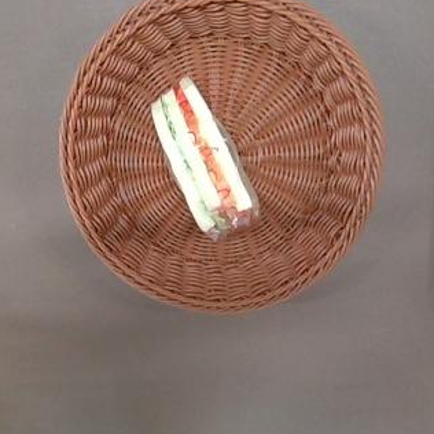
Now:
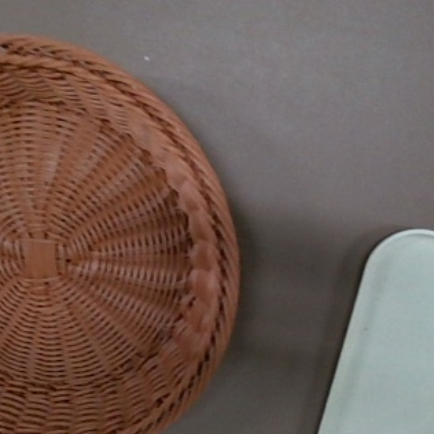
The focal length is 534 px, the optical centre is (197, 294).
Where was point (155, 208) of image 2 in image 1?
[298, 92]
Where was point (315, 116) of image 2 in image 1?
out of view
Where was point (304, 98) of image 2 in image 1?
out of view
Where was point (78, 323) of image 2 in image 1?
hidden
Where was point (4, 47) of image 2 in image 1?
out of view
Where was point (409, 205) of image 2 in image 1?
out of view
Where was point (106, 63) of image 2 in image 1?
out of view
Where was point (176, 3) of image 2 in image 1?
out of view
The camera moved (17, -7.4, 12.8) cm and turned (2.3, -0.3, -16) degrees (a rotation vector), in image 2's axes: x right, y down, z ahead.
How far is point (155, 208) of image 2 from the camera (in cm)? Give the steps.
Same point in image 1: (298, 92)
Lens distortion: small
With the camera's turn undone = (298, 92) rotated by (-2.3, 0.3, 16) degrees = (348, 151)
Parallax in x = 348 - 155 = 193 px
Pixels from centre = 348 - 197 = 151 px
Depth = (focal length * move right - pixels from centre * move ahead) / parallax = (534 * 17 - 151 * 12.8) / 193 = (9078 - 1932.8) / 193 = 7145.2 / 193 = 37.0 cm
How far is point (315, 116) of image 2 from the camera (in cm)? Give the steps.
Same point in image 1: out of view, so can't triangulate
Estimated depth: about 35.4 cm
